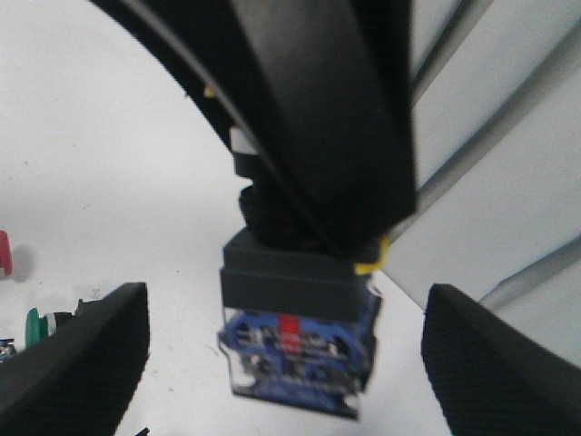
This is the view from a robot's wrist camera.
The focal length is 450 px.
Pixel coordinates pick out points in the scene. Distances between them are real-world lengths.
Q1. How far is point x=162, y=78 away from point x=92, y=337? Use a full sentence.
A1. Measured in 3D, the distance from point x=162, y=78 to point x=92, y=337 is 25.3 in.

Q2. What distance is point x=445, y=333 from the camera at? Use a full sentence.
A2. Point x=445, y=333 sits 4.2 in from the camera.

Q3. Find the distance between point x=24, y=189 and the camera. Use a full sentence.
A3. Point x=24, y=189 is at a depth of 18.8 in.

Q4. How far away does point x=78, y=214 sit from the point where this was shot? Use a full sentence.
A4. As far as I can tell, point x=78, y=214 is 18.9 in from the camera.

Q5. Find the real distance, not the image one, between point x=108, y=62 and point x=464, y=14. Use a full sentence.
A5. distance from point x=108, y=62 to point x=464, y=14 is roughly 18.8 in

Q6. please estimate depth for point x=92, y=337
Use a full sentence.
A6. The distance between the lens and point x=92, y=337 is 3.4 in.

